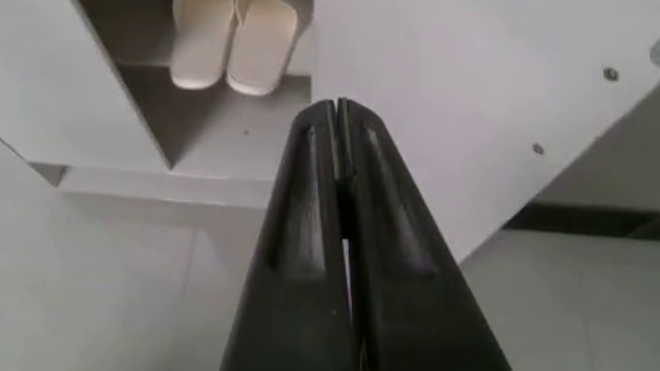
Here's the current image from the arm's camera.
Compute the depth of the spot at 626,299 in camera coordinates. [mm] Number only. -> 1005
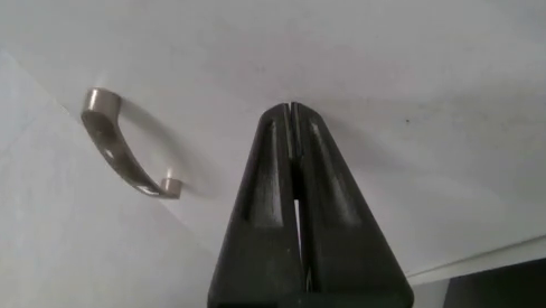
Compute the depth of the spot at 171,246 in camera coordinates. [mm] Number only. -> 844
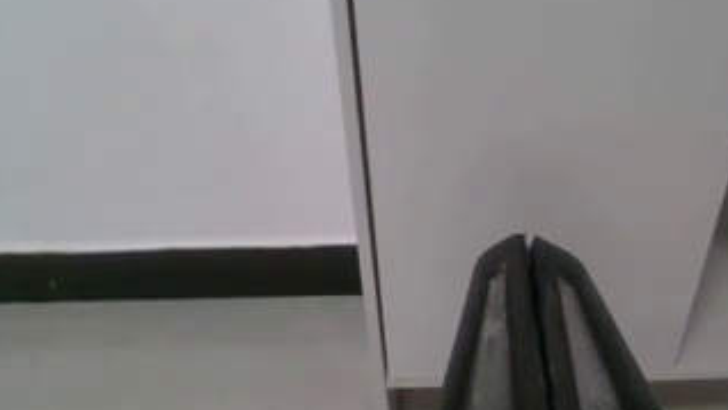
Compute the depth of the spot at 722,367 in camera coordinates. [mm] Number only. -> 612
